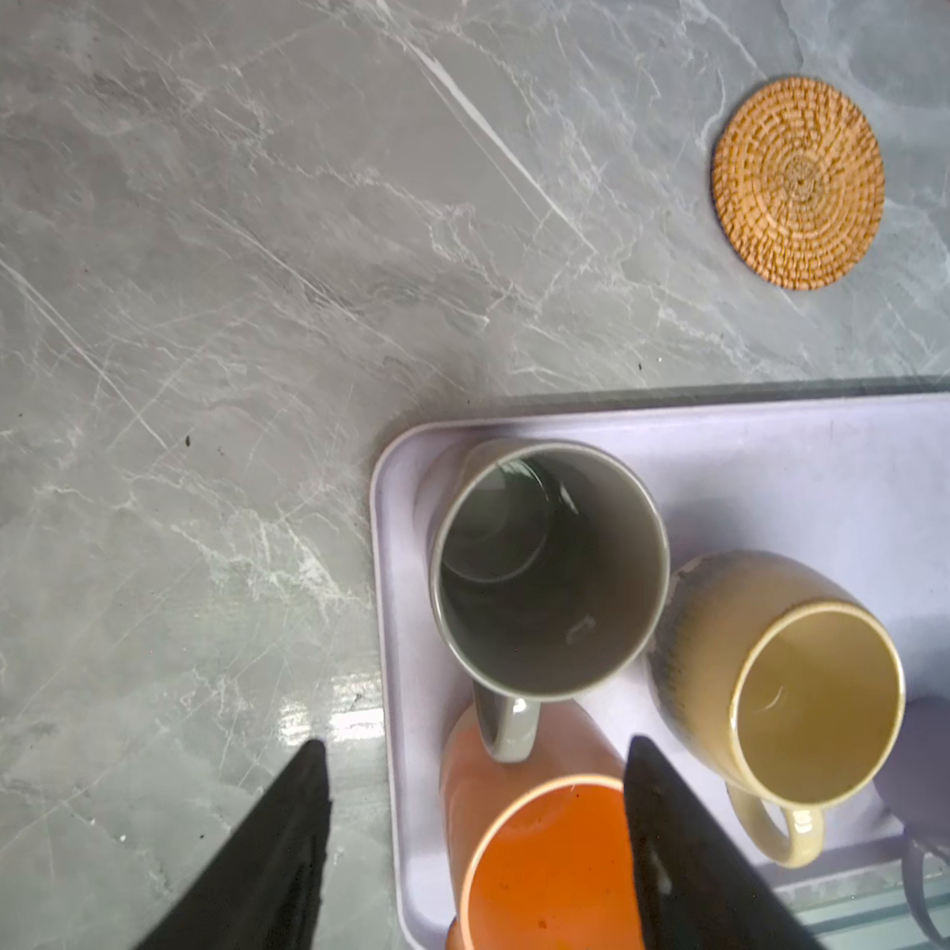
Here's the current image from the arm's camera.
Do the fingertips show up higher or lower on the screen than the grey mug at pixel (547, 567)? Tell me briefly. In the frame, the fingertips appear lower than the grey mug at pixel (547, 567).
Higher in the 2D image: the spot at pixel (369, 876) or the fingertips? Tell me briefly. The fingertips are higher in the 2D image.
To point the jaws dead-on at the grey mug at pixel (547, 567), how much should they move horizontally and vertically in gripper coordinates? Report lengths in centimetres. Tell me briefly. Move 3.3cm to the right and 7.3cm down.
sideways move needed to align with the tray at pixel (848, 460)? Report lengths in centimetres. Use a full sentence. The sideways correction needed to align the end effector with the tray at pixel (848, 460) is 22.0cm to the right.
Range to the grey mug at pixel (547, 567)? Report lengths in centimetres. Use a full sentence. Seen from the camera, the grey mug at pixel (547, 567) lies at a depth of 26.4cm.
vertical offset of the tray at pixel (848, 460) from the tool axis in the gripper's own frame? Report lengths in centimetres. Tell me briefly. Move 5.2cm down.
